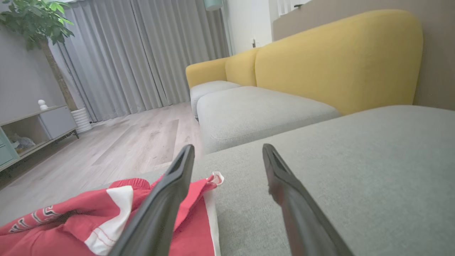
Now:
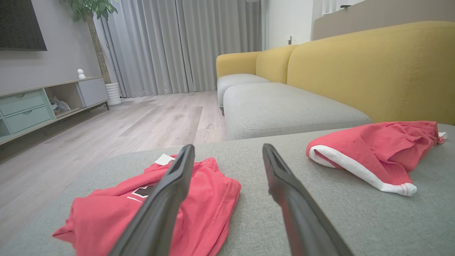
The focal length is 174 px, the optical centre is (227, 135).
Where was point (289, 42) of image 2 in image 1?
[253, 45]
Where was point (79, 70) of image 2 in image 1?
[39, 101]
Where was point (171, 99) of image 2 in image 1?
[145, 116]
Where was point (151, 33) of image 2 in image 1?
[115, 52]
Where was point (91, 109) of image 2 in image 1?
[58, 141]
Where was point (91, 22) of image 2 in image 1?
[47, 49]
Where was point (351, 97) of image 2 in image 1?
[316, 91]
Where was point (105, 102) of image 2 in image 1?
[73, 130]
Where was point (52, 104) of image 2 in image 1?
[13, 142]
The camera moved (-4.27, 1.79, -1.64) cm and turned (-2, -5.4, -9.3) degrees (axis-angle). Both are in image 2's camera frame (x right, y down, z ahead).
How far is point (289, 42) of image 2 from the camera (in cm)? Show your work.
Same point in image 1: (253, 45)
Lens distortion: small
Without the rotation = (253, 45) rotated by (2, 5.4, 9.3) degrees = (286, 42)
Parallax in x = 286 - 289 = -3 px, too small to triangulate
Depth by eye ≈ 211.4 cm
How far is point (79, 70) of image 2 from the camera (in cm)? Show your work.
Same point in image 1: (39, 101)
Lens distortion: too large to triangulate
Depth by eye ≈ 223.7 cm
